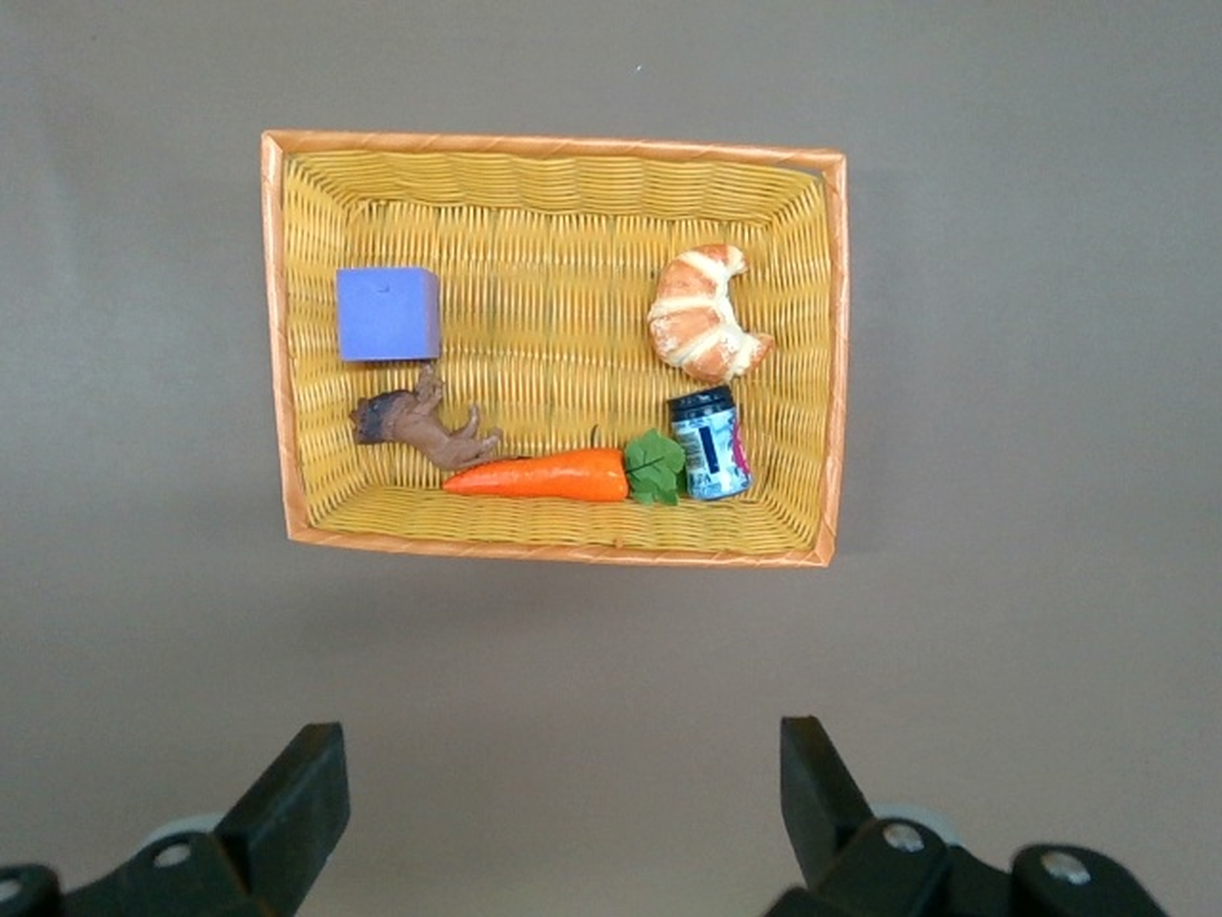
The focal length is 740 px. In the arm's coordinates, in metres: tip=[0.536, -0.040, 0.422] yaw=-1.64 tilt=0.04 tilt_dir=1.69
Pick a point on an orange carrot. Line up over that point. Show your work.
Orange carrot: at (587, 476)
Spot straight below the gripper: (617, 478)
Offset right in the image ≈ -0.022 m
Offset up in the image ≈ 0.000 m
Image right, in the arm's axes = (cos(yaw), sin(yaw)) = (cos(-1.64), sin(-1.64)) = (-0.069, -0.998)
Image up, in the arm's axes = (-sin(yaw), cos(yaw)) = (0.998, -0.069)
Move = offset right × image right + offset up × image up = -0.022 × (-0.069, -0.998) + 0.000 × (0.998, -0.069) = (0.002, 0.022) m
Target = tip + move = (0.536, -0.040) + (0.002, 0.022) = (0.538, -0.018) m
Distance to move = √(0.002² + 0.022²) = 0.022 m
Lined up already (within 0.02 m)? 0.022 ≥ 0.02, so no
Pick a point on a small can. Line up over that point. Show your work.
Small can: at (701, 419)
Spot straight below the gripper: (617, 478)
Offset right in the image ≈ 0.061 m
Offset up in the image ≈ 0.043 m
Image right, in the arm's axes = (cos(yaw), sin(yaw)) = (cos(-1.64), sin(-1.64)) = (-0.069, -0.998)
Image up, in the arm's axes = (-sin(yaw), cos(yaw)) = (0.998, -0.069)
Move = offset right × image right + offset up × image up = 0.061 × (-0.069, -0.998) + 0.043 × (0.998, -0.069) = (0.039, -0.064) m
Target = tip + move = (0.536, -0.040) + (0.039, -0.064) = (0.575, -0.104) m
Distance to move = √(0.039² + (-0.064)²) = 0.075 m
Lined up already (within 0.02 m)? 0.075 ≥ 0.02, so no
